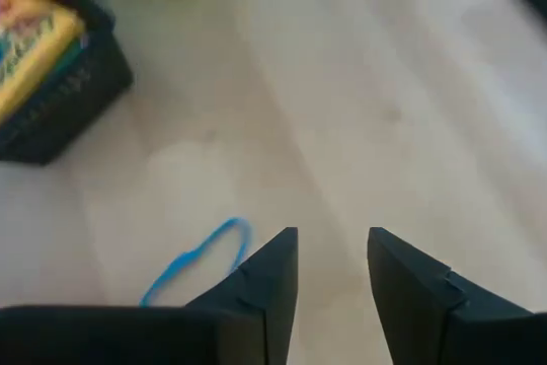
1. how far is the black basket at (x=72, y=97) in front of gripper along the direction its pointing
approx. 10.4 cm
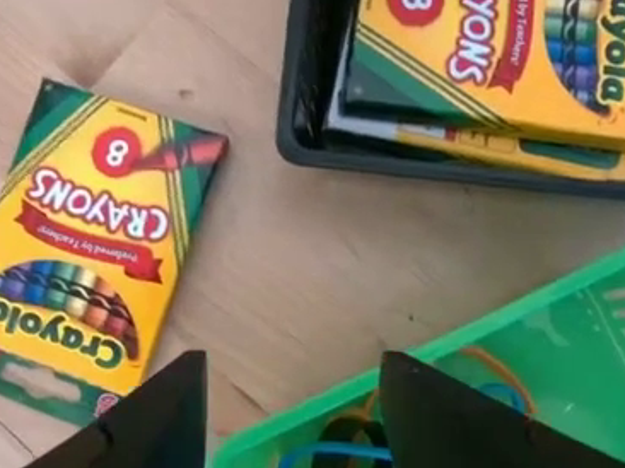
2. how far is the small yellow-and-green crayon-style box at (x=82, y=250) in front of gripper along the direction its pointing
approx. 8.8 cm
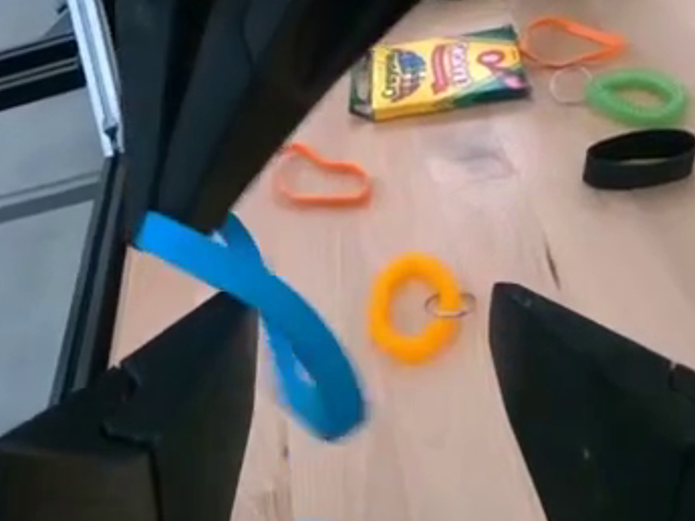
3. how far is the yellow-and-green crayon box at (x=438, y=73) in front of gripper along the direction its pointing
approx. 33.7 cm
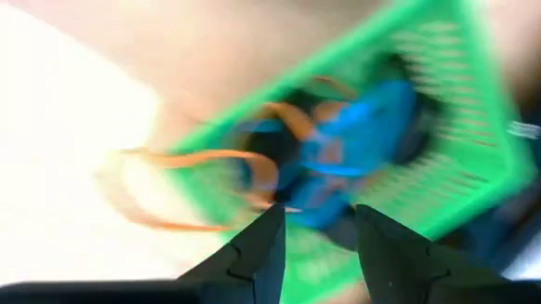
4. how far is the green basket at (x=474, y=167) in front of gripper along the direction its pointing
approx. 6.8 cm
